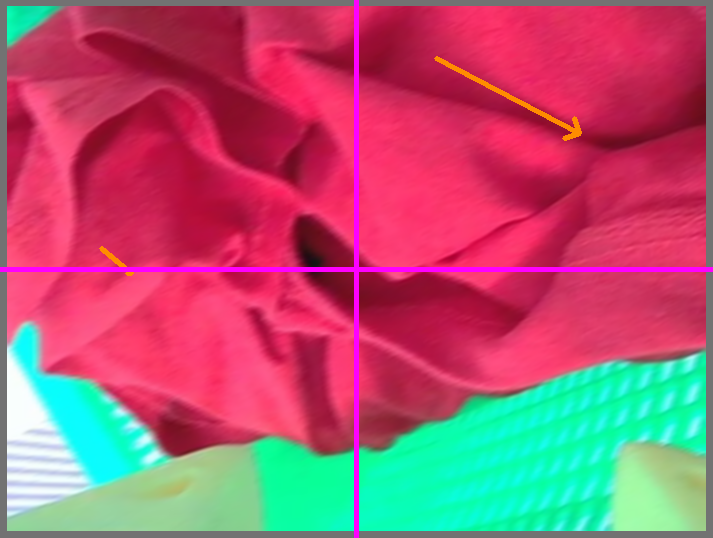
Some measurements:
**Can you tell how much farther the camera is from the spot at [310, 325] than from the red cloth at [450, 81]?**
56 millimeters.

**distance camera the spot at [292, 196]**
190 millimeters.

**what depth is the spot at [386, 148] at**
153 millimeters.

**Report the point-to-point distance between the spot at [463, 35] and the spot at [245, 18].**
53 millimeters.

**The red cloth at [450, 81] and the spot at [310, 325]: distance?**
84 millimeters.

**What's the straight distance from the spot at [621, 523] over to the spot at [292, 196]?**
121 millimeters.

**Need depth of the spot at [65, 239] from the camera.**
182 millimeters.

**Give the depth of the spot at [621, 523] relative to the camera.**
90 millimeters.

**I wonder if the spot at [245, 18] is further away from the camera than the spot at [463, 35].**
Yes.

